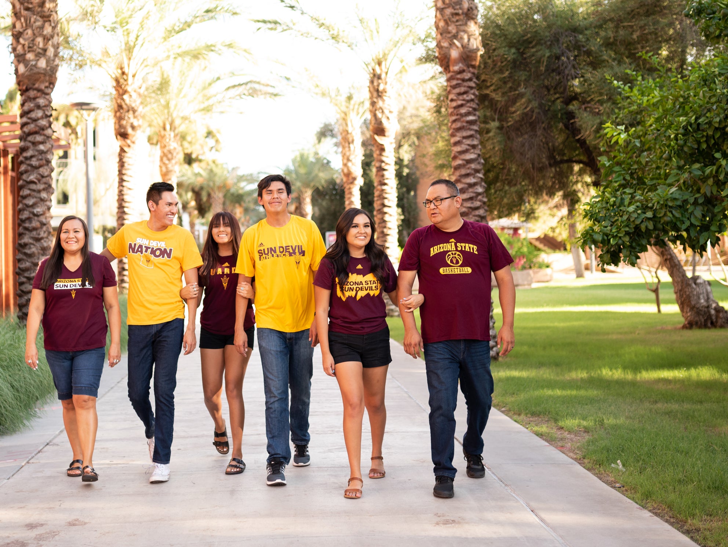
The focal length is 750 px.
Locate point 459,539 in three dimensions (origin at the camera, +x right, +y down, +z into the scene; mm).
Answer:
(510, 1420, 4016)

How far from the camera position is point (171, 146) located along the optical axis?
26.6 m

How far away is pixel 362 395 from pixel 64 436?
3.26 metres

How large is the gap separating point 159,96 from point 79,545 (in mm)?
23215

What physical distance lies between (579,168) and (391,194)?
4.92m

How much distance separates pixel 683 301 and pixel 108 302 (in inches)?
518

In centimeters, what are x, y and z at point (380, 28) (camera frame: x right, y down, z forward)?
(43, -624, 1919)

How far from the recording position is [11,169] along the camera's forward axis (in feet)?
46.7

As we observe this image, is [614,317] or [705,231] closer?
[705,231]

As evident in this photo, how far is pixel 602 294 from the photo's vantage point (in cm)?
2686

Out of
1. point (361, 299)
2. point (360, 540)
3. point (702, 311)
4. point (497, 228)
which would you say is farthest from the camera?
point (497, 228)

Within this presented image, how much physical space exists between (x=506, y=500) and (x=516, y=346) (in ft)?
28.5

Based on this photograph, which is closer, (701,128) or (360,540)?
(360,540)

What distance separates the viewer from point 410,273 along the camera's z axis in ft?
16.5

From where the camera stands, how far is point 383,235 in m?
20.1

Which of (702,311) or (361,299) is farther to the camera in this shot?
(702,311)

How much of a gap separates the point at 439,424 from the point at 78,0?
17.1 metres

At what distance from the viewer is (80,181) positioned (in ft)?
123

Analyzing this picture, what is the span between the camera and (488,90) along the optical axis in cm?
1565

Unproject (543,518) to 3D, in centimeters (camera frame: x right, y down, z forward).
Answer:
(104, 142, 436)

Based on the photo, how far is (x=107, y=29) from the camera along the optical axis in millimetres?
18453

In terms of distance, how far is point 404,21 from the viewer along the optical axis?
18.8m

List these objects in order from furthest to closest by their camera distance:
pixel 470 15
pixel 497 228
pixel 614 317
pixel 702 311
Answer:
pixel 497 228 > pixel 614 317 > pixel 702 311 > pixel 470 15
